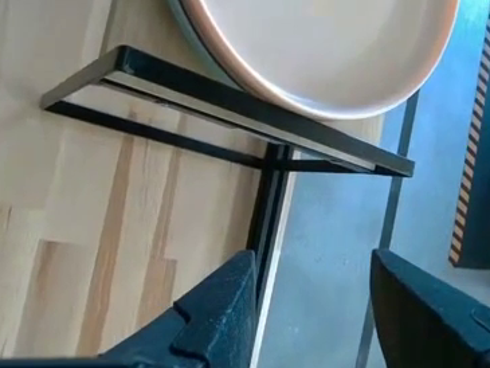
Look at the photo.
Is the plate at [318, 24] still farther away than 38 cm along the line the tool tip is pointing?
Nope.
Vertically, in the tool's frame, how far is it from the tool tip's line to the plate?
Up by 5.9 cm.
